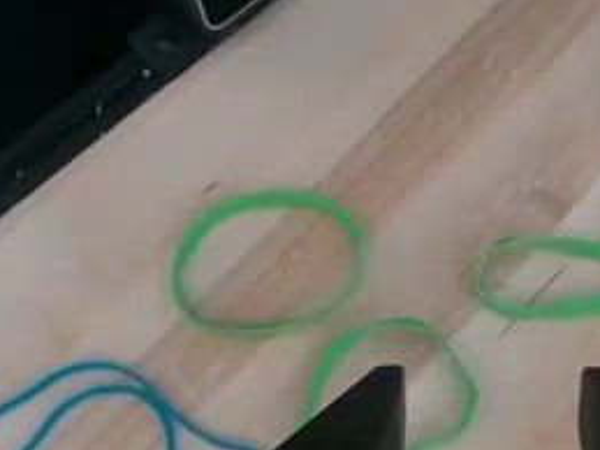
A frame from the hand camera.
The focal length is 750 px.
What distance separates the surface at (596, 128) from the camera? Roughly is fine. Spell it out.
Twenty-seven centimetres

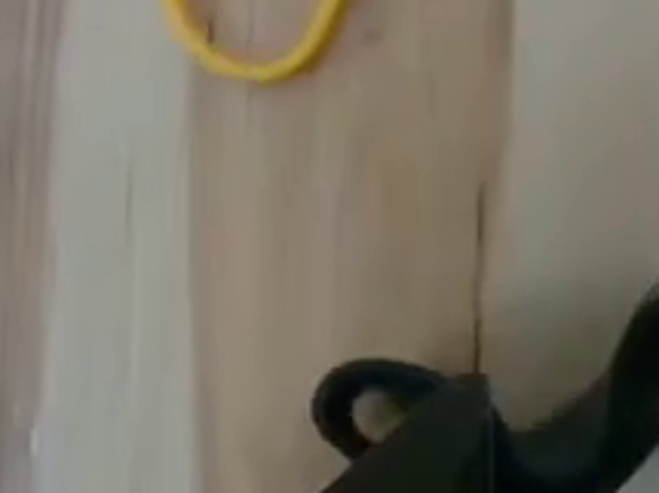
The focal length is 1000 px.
What distance separates the surface at (304, 433) from the camera? Roughly is fine. Spell it out.
Fourteen centimetres

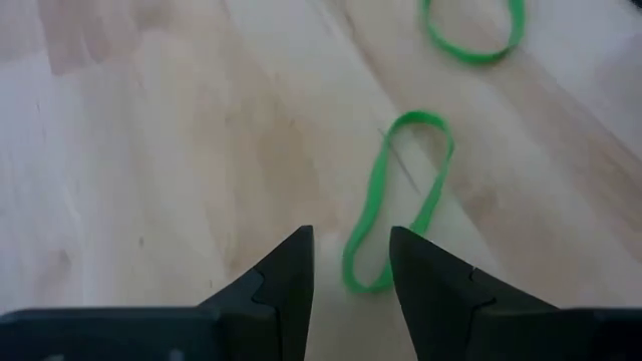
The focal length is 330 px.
What distance separates the surface at (110, 282) from the camera? Roughly is fine. Spell it out.
Twelve centimetres

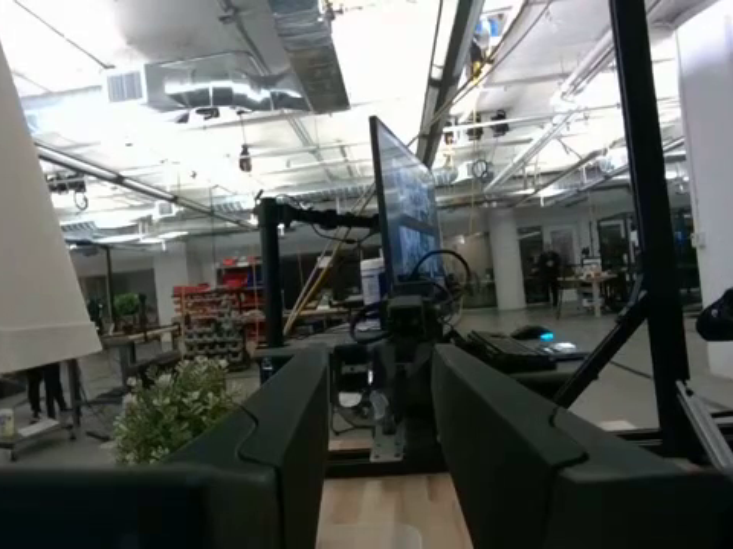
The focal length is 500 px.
What distance separates the surface at (190, 313) from the camera? Roughly is fine. Spell it out.
Four hundred twenty-one centimetres

